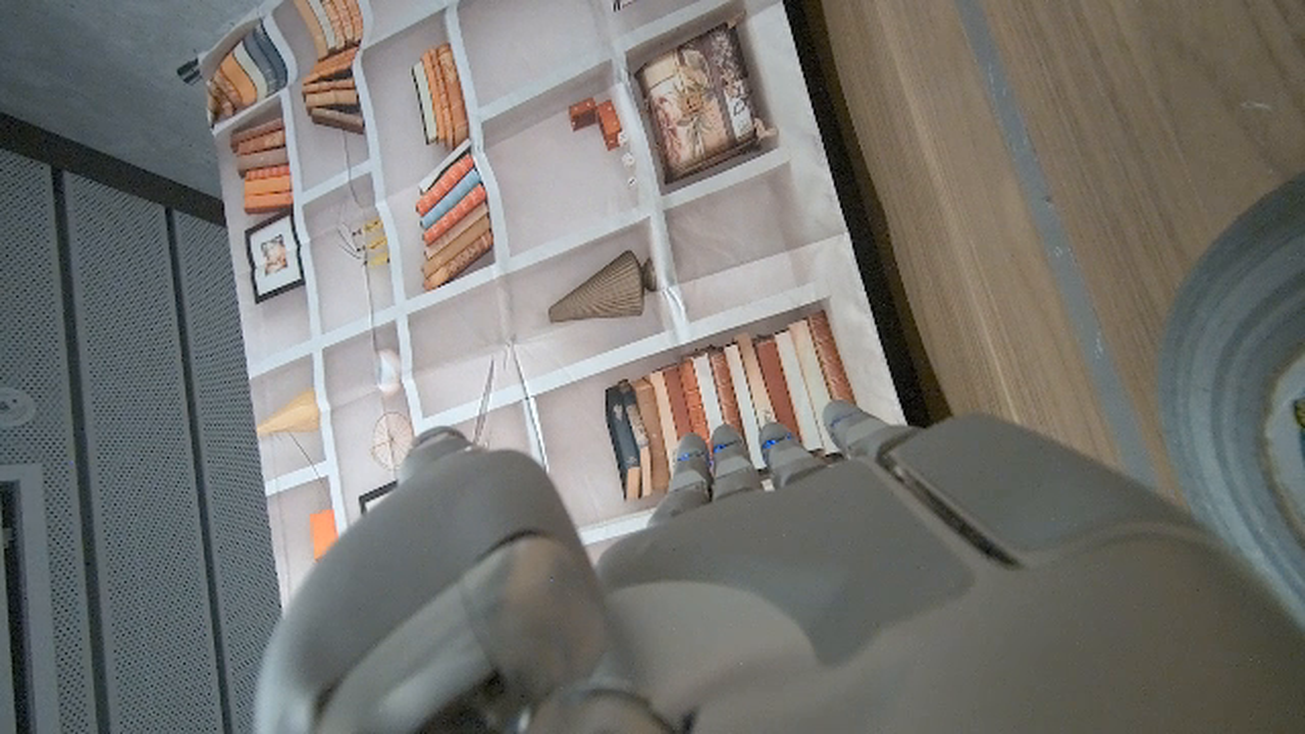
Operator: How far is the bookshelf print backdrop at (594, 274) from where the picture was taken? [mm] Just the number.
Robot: 535
